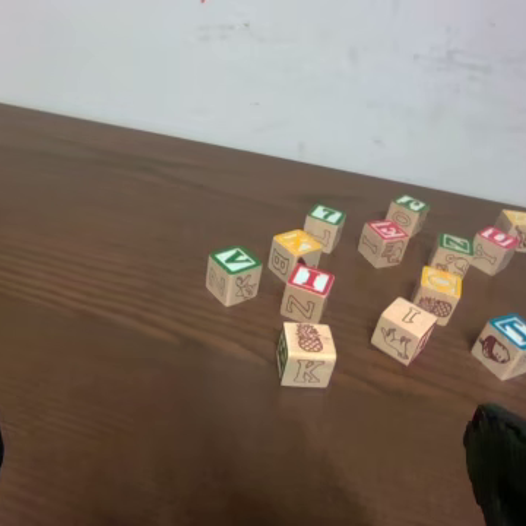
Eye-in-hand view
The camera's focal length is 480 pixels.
### Looking through the camera, which side of the block at pixel [306, 351] does the cube at pixel [510, 344] not sit on, left or right?
A. left
B. right
A

### Is a rightward move in the image the correct choice for getting from the block at pixel [306, 351] to the cube at pixel [510, 344]?
A. no
B. yes
B

